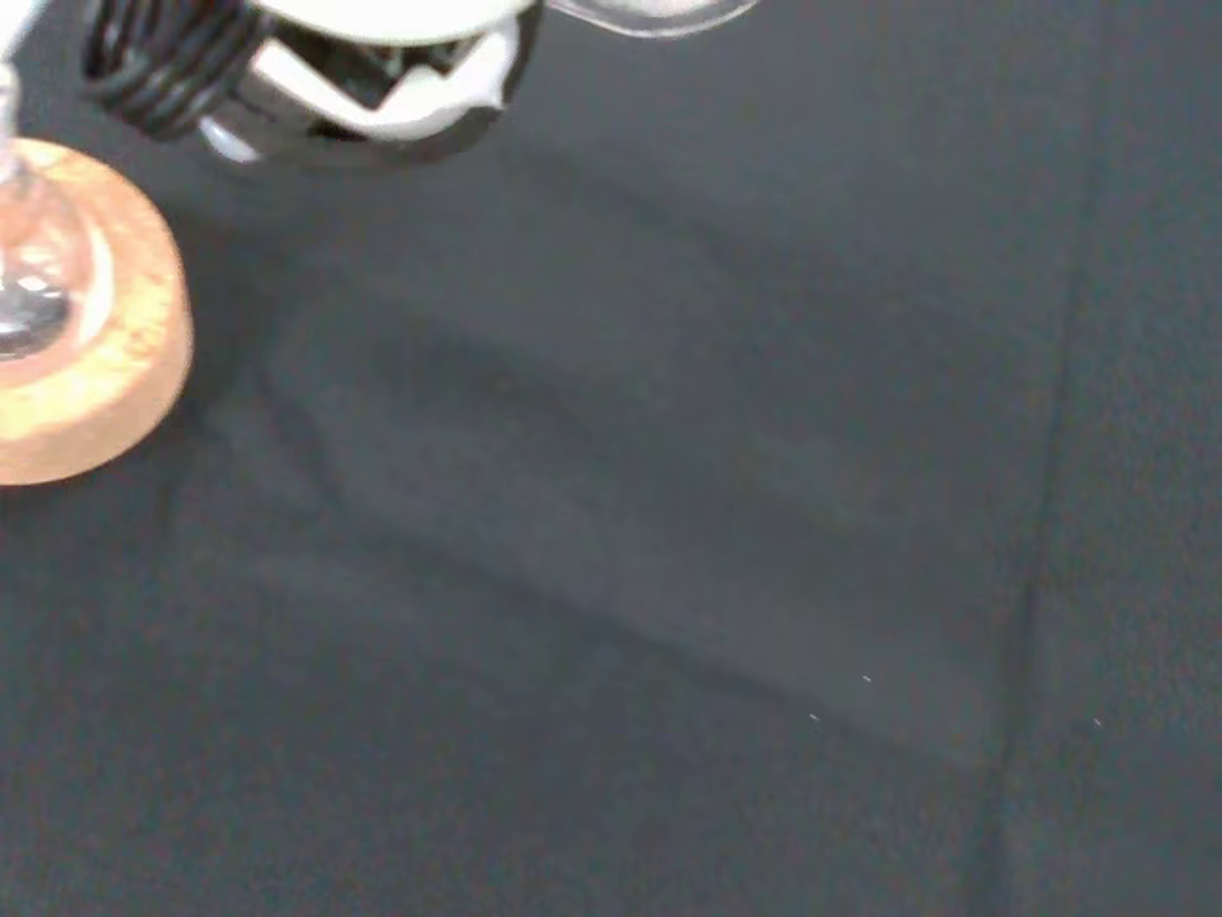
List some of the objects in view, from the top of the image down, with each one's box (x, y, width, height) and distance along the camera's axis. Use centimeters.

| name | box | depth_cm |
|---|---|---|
| clear glass | [0, 63, 105, 321] | 26.0 |
| round wooden coaster | [0, 139, 193, 346] | 26.2 |

